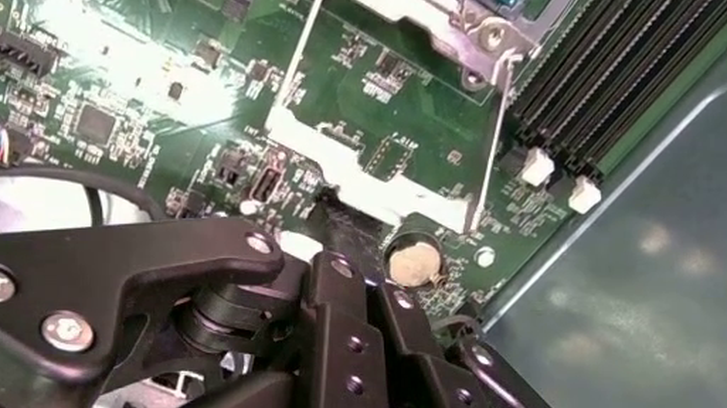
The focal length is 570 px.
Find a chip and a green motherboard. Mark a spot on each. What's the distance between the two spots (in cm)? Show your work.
Chip: at (94, 126), depth ≈ 18.7 cm
Green motherboard: at (135, 82), depth ≈ 17.9 cm
Offset across the image ≈ 2.0 cm
Depth offset = 18.7 - 17.9 = 0.8 cm
Total distance = √(offset across the image² + depth offset²) = √(2.0² + 0.8²) = 2.2 cm
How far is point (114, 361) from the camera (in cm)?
7.4
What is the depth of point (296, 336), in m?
0.103
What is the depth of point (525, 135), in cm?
17.4
